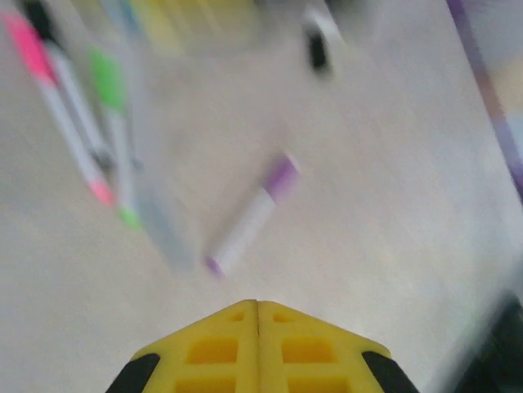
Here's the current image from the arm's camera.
Judging by the image, how wide do you think the purple cap near (283, 173) is? (in meters) Leave out the unit.
0.022
How far off is the pink cap near (24, 36) from whoever took this picture? (in meters) Leave out the unit.
0.189
Next, the distance between the pink cap near (24, 36) and the purple cap near (283, 173). (in meters) Leave out the unit.
0.196
